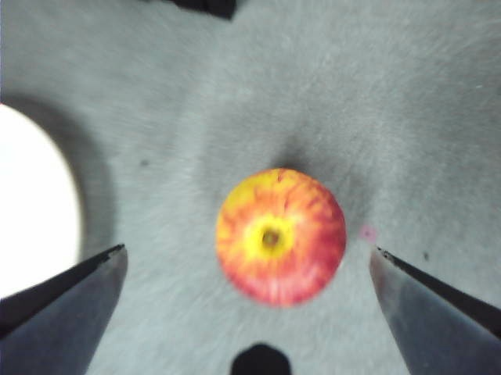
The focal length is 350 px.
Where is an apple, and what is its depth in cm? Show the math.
Location: (280, 230)
Edges: (249, 296), (309, 176)
Span in pixels = √((309 − 249)² + (296 − 176)²) = 134 px
Actual span ≈ 6.8 cm
Distance from the camera = focal length × actual span / span in pixels = 350 × 6.8 / 134 = 17.8 cm
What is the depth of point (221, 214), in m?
0.184
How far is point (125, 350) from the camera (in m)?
0.238
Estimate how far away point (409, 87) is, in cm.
23.3
